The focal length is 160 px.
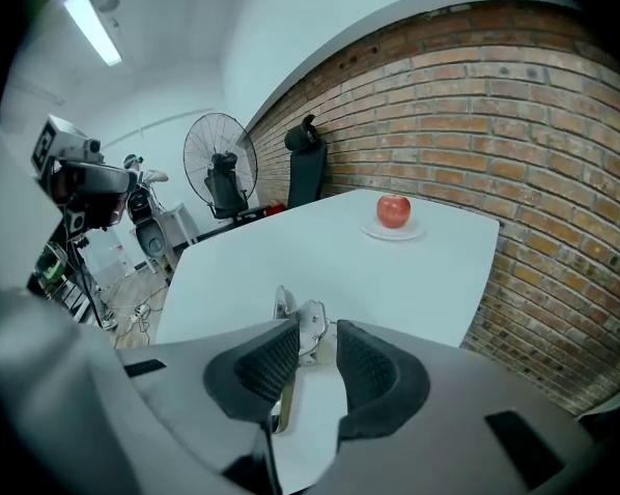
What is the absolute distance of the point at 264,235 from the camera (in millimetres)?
433

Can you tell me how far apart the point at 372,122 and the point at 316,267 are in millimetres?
668

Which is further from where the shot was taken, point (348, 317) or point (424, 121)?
point (424, 121)

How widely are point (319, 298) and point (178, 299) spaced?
273 mm

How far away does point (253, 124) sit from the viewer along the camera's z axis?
1.471 m

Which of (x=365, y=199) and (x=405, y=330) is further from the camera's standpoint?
(x=365, y=199)

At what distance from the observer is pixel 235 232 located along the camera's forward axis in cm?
49.6

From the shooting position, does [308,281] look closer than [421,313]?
No

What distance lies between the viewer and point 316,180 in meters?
0.739

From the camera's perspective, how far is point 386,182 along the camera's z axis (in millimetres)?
616

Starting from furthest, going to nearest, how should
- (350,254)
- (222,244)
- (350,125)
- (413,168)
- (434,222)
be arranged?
1. (350,125)
2. (413,168)
3. (222,244)
4. (434,222)
5. (350,254)

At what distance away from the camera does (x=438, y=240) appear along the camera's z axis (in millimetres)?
280

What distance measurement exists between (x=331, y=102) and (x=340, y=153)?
0.289 meters

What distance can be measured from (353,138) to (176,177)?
2859mm

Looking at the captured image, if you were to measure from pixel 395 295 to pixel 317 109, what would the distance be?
103.2cm

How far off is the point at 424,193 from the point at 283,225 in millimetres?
526

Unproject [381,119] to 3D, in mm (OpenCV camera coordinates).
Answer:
(281, -519, 494)

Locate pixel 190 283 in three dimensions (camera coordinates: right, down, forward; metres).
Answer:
(-0.259, 0.077, 0.292)

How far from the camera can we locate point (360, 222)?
40.9 cm

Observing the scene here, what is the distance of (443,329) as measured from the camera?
13.6cm

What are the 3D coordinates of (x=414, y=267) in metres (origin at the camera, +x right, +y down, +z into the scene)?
(0.174, 0.034, 0.232)

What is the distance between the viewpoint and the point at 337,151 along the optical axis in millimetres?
775

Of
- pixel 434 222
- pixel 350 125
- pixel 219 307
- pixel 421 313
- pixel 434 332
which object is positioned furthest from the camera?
pixel 350 125
